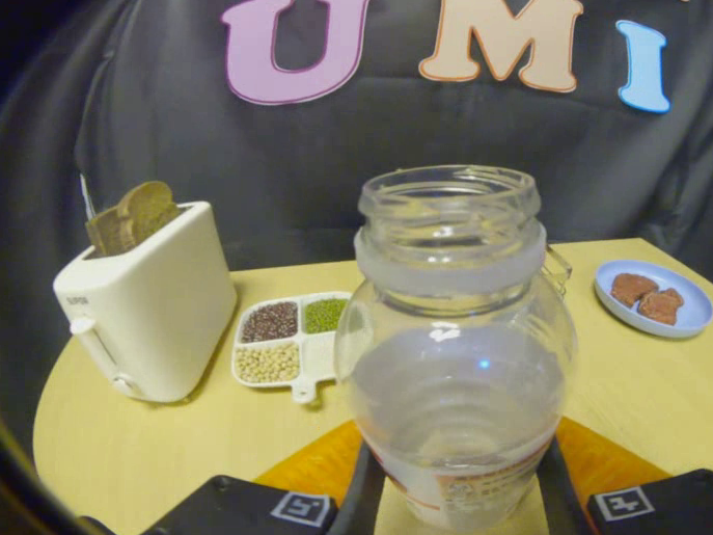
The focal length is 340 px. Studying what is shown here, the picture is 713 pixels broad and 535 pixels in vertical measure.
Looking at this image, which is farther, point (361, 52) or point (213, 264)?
point (361, 52)

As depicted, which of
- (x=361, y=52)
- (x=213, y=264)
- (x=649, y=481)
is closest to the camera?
(x=649, y=481)

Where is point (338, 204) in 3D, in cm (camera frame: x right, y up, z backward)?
(-3.8, 13.6, -64.1)

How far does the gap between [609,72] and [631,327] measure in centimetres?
63.5

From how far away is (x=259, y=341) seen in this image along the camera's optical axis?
0.362 m

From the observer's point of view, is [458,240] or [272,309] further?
[272,309]

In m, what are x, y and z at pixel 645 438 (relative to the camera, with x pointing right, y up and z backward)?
(0.235, -0.176, -0.177)

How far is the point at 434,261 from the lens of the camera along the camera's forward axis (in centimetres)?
6.7

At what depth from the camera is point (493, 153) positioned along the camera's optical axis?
579 millimetres

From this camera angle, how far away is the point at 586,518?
46 millimetres

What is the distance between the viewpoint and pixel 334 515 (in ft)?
0.225

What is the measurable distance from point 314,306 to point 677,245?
2.995 feet

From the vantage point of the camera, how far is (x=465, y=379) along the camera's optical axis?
7.0cm

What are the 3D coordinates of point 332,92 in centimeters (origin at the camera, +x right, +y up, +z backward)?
(-6.8, 34.9, -53.2)

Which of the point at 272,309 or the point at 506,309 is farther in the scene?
the point at 272,309

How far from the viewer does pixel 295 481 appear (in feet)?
0.290

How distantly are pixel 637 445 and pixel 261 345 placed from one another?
390 mm

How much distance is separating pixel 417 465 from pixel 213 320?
1.133 ft

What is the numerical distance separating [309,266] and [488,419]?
49.9 cm

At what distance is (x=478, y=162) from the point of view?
59.3cm

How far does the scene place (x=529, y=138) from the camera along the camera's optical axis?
1.835ft

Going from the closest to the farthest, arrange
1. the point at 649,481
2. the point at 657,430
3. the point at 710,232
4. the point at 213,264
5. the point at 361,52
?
the point at 649,481 < the point at 657,430 < the point at 213,264 < the point at 361,52 < the point at 710,232

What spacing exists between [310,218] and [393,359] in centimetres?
60.3
